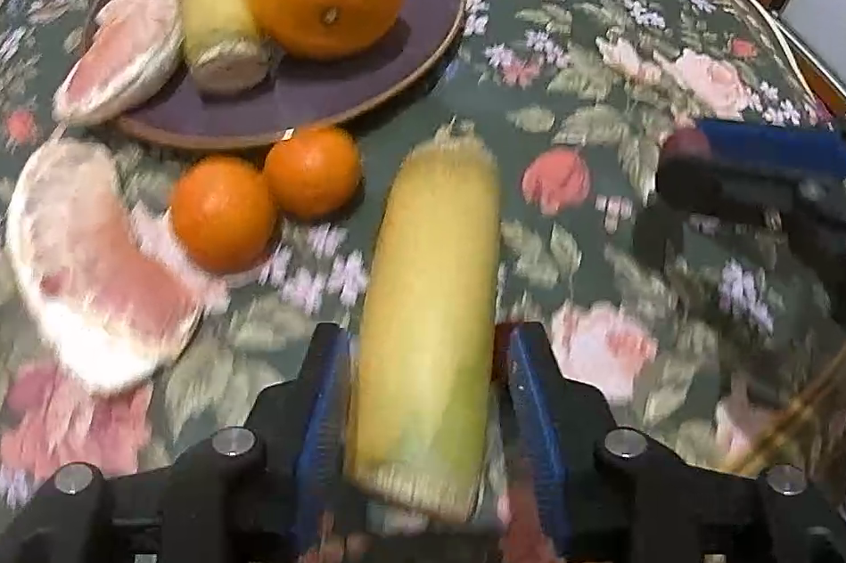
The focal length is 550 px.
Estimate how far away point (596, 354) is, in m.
0.16
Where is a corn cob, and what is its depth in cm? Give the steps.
Position in the image: (432, 304)
Opposite edges: (360, 318), (494, 327)
Span in pixels = sqrt((494 - 360)^2 + (327 - 318)^2) = 134 px
True span: about 3.5 cm
Depth = focal length * true span / span in pixels = 550 * 3.5 / 134 = 14.4 cm
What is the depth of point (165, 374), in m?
0.15
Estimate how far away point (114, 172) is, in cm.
19.0
